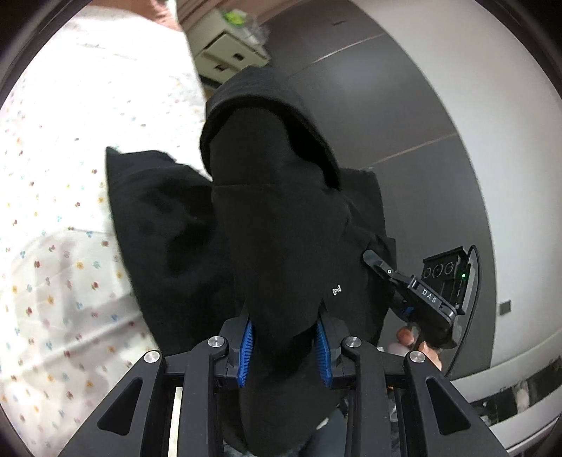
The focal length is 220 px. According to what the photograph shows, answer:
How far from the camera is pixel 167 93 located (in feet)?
0.919

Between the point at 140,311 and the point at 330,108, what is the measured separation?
115.0 centimetres

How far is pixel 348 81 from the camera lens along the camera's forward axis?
0.849m

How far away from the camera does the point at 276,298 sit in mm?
92

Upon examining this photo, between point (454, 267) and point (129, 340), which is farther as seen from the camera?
point (454, 267)

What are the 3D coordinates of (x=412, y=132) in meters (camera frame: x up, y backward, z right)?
(0.527, -0.786, 0.619)

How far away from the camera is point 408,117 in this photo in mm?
774

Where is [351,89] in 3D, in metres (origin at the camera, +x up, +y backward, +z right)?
(0.795, -0.858, 0.357)

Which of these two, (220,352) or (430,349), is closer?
(220,352)

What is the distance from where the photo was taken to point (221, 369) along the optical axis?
67 millimetres

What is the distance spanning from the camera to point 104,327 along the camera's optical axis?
14.3 cm

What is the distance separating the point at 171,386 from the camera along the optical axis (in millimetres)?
62

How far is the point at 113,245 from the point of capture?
0.583ft

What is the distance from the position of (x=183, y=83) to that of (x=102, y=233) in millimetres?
351

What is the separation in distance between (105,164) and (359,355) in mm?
288

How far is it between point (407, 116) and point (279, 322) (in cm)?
111.7

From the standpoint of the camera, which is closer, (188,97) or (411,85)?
(188,97)

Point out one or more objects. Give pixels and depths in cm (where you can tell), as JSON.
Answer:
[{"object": "bedsheet", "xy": [63, 218]}, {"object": "garment", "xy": [281, 229], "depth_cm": 8.8}]
